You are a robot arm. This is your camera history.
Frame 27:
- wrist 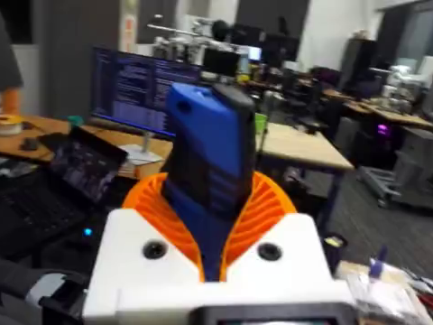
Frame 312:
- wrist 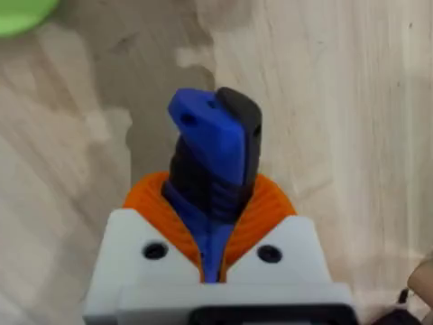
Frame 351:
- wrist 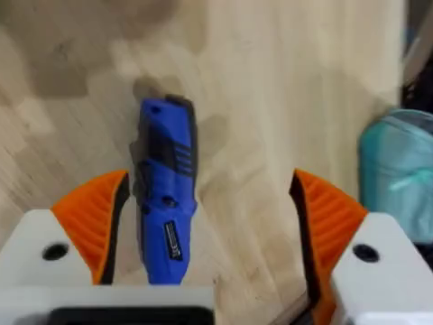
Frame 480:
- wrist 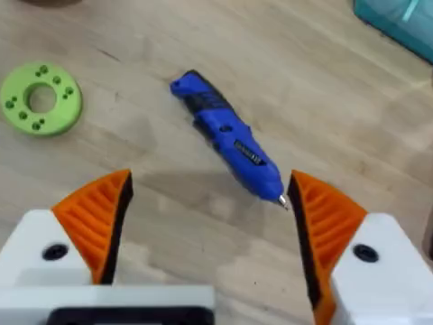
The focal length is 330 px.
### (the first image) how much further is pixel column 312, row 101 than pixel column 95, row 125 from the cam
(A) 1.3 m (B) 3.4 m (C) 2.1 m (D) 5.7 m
B

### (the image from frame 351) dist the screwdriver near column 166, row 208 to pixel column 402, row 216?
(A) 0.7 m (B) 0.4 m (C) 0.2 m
B

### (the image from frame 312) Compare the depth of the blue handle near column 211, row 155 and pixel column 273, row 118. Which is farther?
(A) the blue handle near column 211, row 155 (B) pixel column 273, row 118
B

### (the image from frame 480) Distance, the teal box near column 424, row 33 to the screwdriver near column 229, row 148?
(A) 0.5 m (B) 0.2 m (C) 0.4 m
C

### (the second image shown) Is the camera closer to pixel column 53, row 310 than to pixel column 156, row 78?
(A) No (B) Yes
A

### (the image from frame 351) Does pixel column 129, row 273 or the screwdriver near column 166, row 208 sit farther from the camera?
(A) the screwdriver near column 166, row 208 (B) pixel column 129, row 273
B

